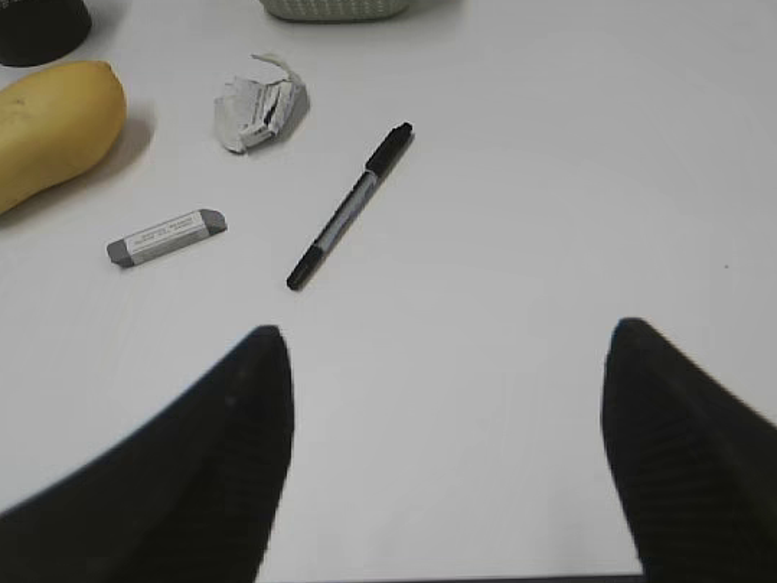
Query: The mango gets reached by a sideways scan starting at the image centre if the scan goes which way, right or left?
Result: left
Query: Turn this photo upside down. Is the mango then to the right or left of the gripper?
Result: right
